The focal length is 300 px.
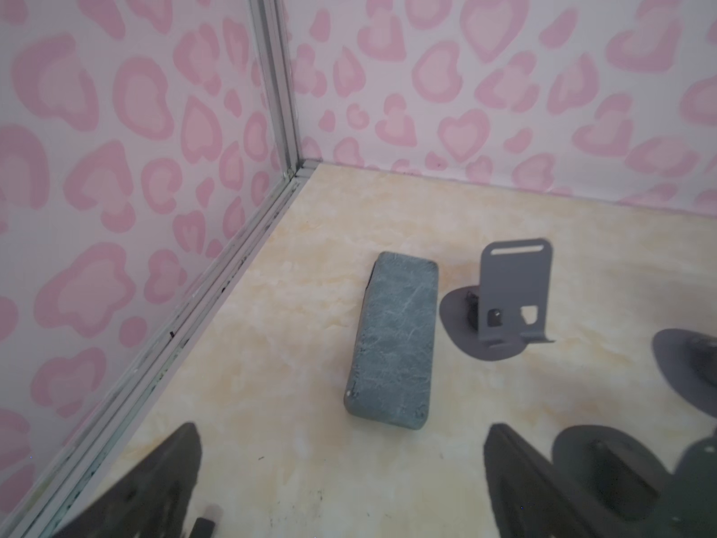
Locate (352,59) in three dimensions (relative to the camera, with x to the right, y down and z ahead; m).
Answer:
(-0.010, -0.289, 0.443)

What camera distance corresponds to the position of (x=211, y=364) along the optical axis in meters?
0.289

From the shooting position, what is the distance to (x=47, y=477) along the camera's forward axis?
0.261 meters

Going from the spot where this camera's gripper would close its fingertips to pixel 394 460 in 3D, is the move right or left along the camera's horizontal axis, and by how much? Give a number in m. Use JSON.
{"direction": "right", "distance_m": 0.032}

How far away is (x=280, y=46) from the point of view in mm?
435

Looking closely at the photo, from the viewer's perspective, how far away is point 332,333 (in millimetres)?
311

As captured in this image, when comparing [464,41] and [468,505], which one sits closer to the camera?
[468,505]

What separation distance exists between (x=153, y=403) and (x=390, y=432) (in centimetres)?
21.6

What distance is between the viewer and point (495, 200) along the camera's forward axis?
1.483 ft

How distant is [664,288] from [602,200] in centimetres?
17.9

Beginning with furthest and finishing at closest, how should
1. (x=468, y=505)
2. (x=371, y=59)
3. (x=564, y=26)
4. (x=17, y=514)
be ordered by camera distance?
(x=371, y=59) → (x=564, y=26) → (x=17, y=514) → (x=468, y=505)

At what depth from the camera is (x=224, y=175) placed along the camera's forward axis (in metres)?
0.426

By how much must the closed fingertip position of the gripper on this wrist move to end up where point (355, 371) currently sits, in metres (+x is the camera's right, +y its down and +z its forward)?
(0.001, 0.029, 0.154)

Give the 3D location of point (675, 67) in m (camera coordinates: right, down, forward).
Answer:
(0.357, -0.214, 0.360)

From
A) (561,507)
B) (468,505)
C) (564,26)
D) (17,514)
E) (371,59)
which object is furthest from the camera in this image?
(371,59)

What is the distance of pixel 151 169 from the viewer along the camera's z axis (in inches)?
12.40

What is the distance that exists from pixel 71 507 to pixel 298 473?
0.630 feet

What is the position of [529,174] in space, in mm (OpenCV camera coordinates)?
(262, -138, 481)

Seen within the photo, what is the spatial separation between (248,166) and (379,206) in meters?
0.219

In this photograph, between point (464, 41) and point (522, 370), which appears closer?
point (522, 370)

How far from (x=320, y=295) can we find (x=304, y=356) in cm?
7.3

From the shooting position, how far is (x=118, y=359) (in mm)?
320

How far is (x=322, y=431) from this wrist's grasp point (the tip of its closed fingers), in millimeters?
176

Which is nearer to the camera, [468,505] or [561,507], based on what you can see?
[561,507]

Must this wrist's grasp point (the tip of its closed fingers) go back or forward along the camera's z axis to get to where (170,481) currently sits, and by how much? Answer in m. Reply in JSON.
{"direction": "back", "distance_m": 0.020}

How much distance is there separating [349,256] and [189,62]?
279mm

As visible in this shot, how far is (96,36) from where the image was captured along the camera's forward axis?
9.52 inches
